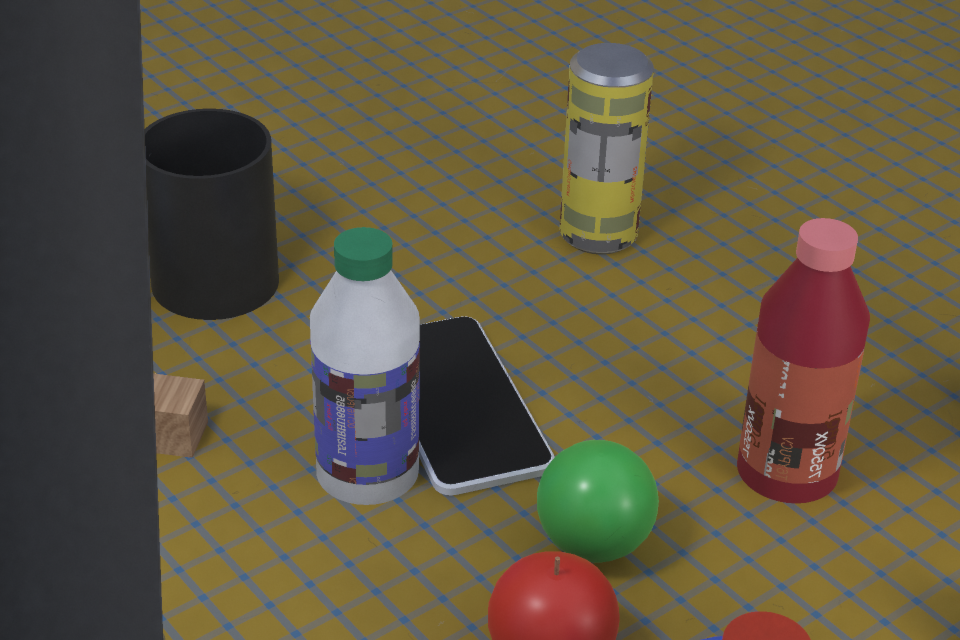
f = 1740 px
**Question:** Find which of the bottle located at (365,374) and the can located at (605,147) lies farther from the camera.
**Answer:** The can.

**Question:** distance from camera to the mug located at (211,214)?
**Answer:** Around 1048mm.

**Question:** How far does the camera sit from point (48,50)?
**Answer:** Around 433mm.

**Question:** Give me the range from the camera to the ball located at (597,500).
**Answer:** Around 892mm.

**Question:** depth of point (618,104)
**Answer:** Around 1089mm.

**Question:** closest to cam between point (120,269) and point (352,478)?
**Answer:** Point (120,269).

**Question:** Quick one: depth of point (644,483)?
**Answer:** Around 905mm.

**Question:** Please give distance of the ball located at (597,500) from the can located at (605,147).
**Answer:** Around 296mm.

